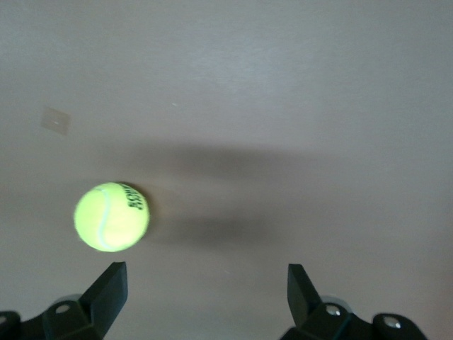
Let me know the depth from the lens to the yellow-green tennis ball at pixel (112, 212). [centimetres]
25.5 cm.
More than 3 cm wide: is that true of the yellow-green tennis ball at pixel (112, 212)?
Yes.
